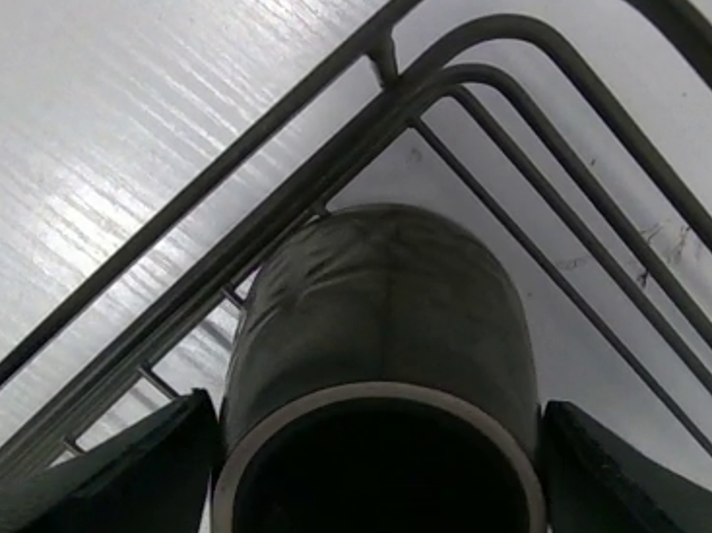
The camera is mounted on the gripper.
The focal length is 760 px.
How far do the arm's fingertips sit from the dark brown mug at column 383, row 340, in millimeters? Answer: 41 millimeters
